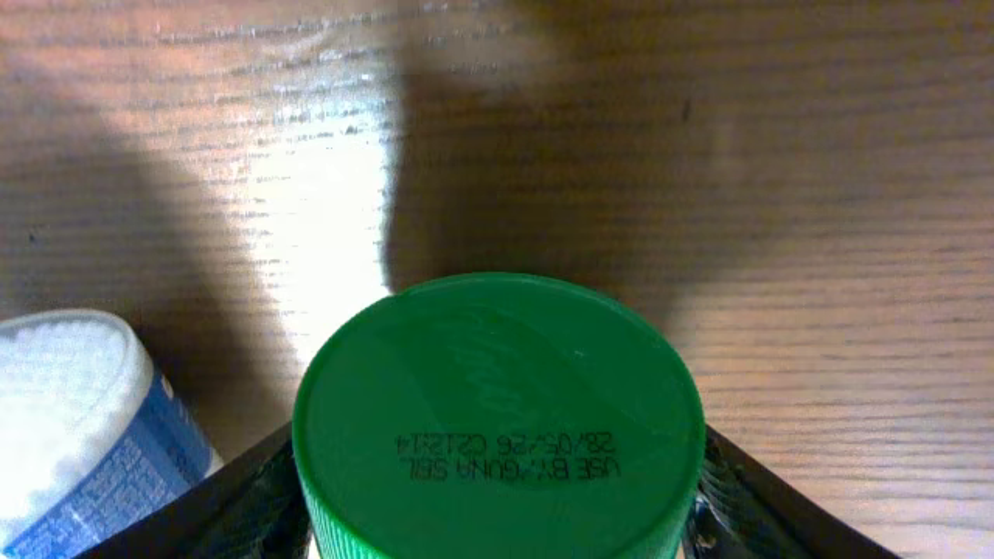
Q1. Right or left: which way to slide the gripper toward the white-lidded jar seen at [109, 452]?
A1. Left

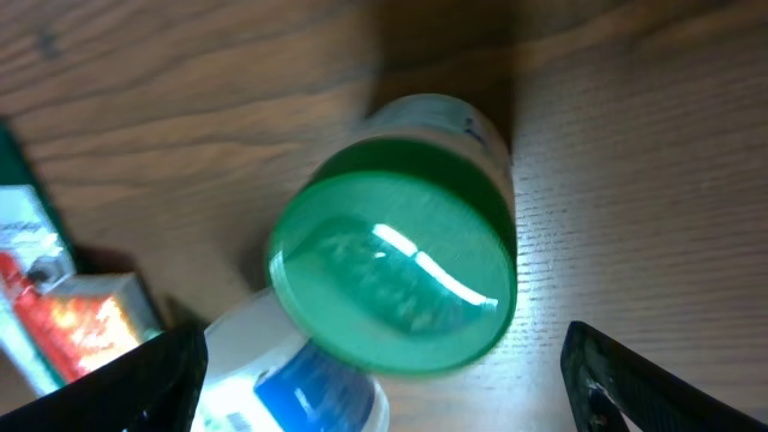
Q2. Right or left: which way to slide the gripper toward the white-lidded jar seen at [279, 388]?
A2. Left

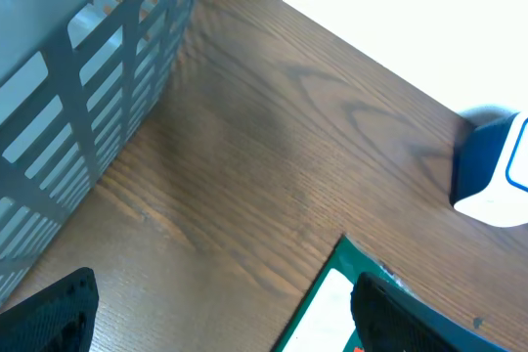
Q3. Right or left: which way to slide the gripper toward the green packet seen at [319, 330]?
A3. Right

